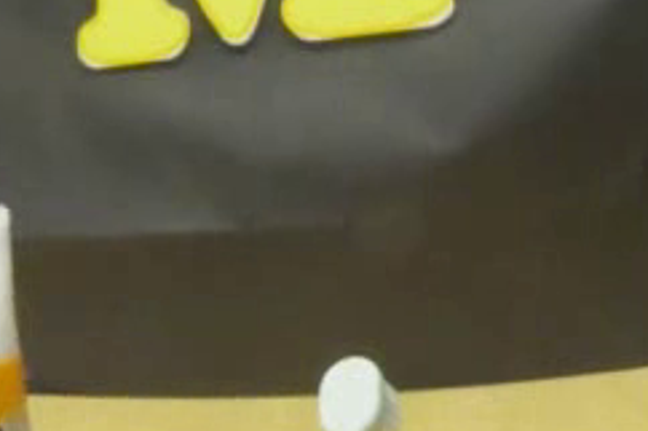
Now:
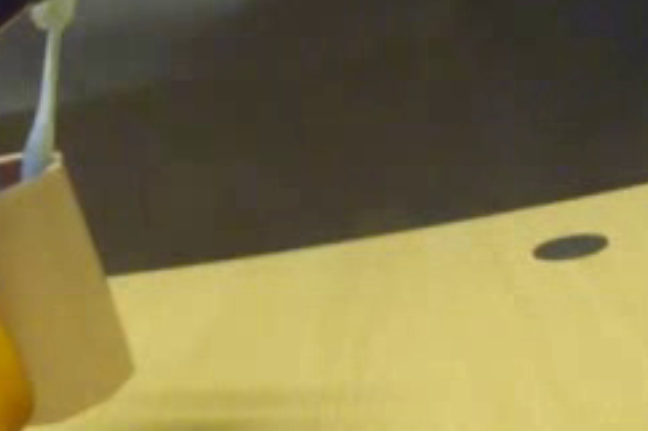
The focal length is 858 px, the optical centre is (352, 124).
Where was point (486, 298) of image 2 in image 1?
out of view
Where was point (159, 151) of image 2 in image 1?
[329, 286]
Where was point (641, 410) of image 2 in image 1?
out of view
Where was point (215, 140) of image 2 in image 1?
[382, 281]
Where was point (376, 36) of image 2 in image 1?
[556, 197]
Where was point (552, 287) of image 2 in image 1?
out of view
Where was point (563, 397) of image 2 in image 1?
out of view
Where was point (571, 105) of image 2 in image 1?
out of view
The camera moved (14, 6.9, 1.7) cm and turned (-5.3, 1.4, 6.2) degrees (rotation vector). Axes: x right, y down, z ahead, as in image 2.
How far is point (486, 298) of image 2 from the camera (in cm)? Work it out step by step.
Same point in image 1: out of view, so can't triangulate
Depth ~ 52.4 cm
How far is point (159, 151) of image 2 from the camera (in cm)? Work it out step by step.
Same point in image 1: (329, 286)
Lens distortion: too large to triangulate
Depth ~ 74.6 cm
